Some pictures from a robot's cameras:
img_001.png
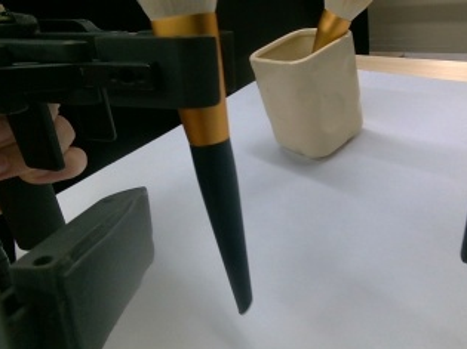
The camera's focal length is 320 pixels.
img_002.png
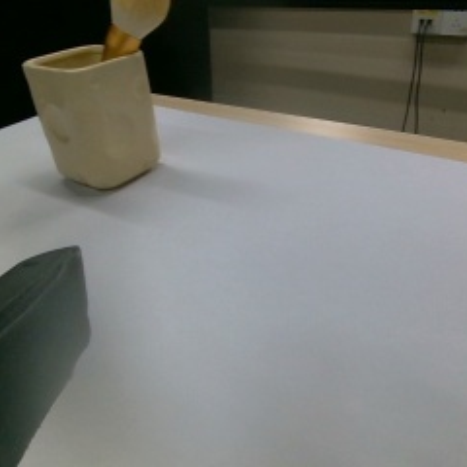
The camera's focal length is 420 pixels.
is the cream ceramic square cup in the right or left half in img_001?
right

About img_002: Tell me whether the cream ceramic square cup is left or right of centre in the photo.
left

